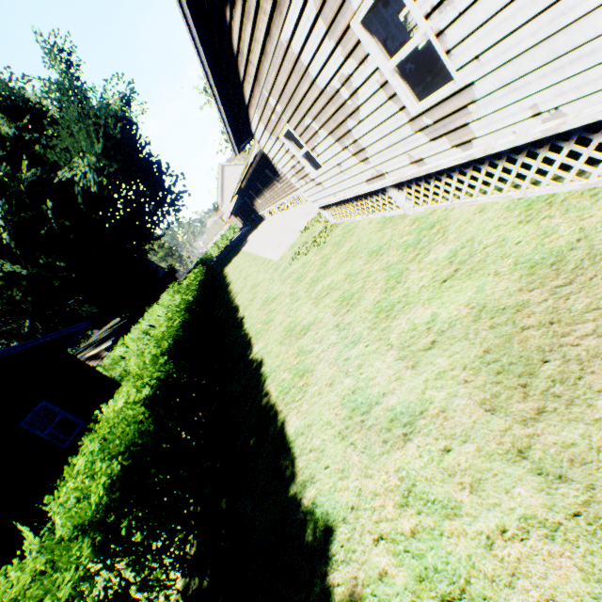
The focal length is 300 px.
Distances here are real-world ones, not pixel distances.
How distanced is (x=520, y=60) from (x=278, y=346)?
21.8 ft

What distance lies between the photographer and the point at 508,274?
391 cm

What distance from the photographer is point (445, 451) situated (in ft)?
9.85

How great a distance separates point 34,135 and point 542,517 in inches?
1483

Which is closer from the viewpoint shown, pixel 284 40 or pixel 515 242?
pixel 515 242

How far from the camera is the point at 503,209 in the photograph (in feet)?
16.0

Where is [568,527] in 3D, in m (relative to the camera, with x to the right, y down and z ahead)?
(1.84, 1.55, 2.07)

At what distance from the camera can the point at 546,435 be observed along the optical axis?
2492mm

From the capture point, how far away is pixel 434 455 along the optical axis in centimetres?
306

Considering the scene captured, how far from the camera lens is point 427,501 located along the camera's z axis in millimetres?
2818

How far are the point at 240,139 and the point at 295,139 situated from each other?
2099 millimetres

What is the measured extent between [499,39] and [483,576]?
5.00 metres

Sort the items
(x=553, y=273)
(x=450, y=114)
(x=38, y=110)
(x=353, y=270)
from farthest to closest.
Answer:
(x=38, y=110)
(x=353, y=270)
(x=450, y=114)
(x=553, y=273)

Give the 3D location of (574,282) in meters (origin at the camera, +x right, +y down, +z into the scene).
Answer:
(2.90, -0.19, 3.19)

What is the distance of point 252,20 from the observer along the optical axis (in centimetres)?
576

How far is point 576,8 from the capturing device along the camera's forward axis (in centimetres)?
266

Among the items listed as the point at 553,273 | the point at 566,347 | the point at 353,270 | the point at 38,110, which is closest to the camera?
the point at 566,347

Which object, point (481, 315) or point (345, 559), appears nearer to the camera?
point (345, 559)

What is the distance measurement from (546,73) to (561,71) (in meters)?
0.14

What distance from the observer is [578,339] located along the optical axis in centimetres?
280

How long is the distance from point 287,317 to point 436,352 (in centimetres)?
538

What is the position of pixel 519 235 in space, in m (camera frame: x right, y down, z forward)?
(3.07, -0.92, 4.22)

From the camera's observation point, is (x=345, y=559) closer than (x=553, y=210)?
Yes
